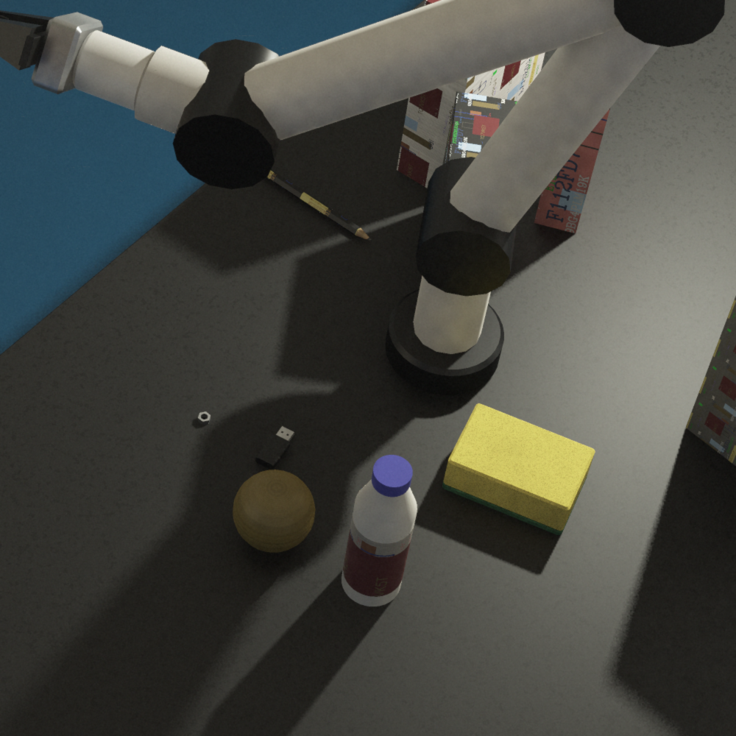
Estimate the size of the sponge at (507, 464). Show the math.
Actual size: about 11.0 cm
Opposite edges: (456, 443), (579, 493)
Apparent size = sqrt((579 - 456)^2 + (493 - 443)^2) = 133 px
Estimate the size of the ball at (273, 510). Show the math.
Actual size: about 6.6 cm
Opposite edges: (273, 469), (273, 552)
Apparent size = 552 - 469 = 83 px
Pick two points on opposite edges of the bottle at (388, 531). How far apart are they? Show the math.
Actual size: about 4.7 cm
Opposite edges: (351, 524), (411, 536)
Apparent size = sqrt((411 - 351)^2 + (536 - 524)^2) = 61 px
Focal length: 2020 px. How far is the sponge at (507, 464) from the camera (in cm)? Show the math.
Distance from the camera = focal length * actual size / apparent size = 2020 * 11.0 / 133 = 167.1 cm
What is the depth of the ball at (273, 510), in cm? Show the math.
Distance from the camera = focal length * actual size / apparent size = 2020 * 6.6 / 83 = 160.6 cm
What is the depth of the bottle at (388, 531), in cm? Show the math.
Distance from the camera = focal length * actual size / apparent size = 2020 * 4.7 / 61 = 155.6 cm
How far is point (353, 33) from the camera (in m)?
1.51
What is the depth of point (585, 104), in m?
1.51
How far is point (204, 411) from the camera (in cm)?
173.5
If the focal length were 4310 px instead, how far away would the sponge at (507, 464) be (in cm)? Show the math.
Distance from the camera = focal length * actual size / apparent size = 4310 * 11.0 / 133 = 356.5 cm
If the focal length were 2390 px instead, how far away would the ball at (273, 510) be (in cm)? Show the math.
Distance from the camera = focal length * actual size / apparent size = 2390 * 6.6 / 83 = 190.0 cm
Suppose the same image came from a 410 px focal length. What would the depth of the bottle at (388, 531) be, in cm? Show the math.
Distance from the camera = focal length * actual size / apparent size = 410 * 4.7 / 61 = 31.6 cm
